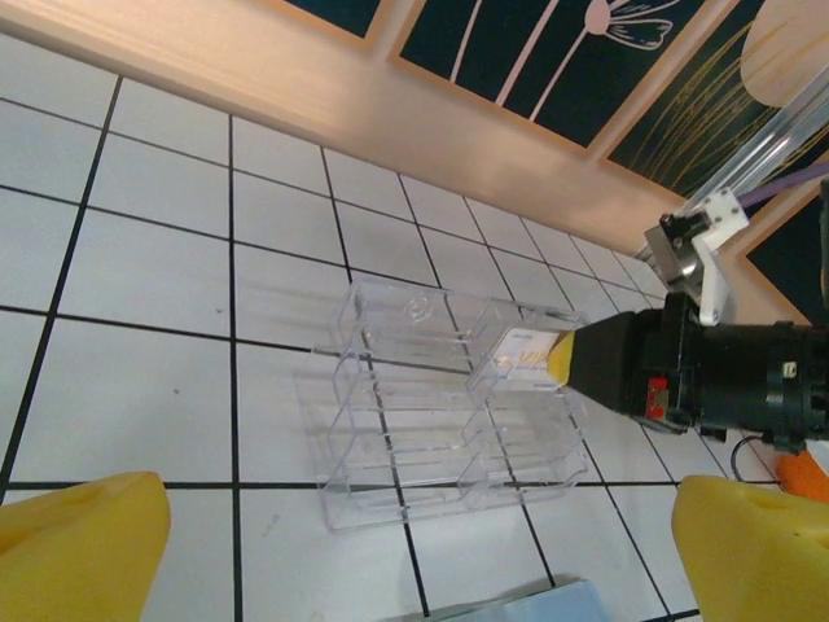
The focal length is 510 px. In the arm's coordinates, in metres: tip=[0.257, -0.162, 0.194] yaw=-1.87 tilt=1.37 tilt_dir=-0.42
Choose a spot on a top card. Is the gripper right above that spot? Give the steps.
Top card: pixel (522, 350)
Going straight down, the gripper lands: below the picture
Offset right in the picture ≈ 0.135 m
Offset up in the picture ≈ 0.196 m
Picture right, in the arm's axes = (cos(yaw), sin(yaw)) = (cos(-1.87), sin(-1.87)) = (-0.295, -0.956)
Picture up, in the arm's axes = (-sin(yaw), cos(yaw)) = (0.956, -0.295)
Move = offset right × picture right + offset up × picture up = 0.135 × (-0.295, -0.956) + 0.196 × (0.956, -0.295) = (0.148, -0.187) m
Goal = tip + move = (0.257, -0.162) + (0.148, -0.187) = (0.405, -0.349) m
Length of the move = √(0.148² + (-0.187)²) = 0.238 m
Lined up (within 0.02 m)? 0.238 ≥ 0.02, so no
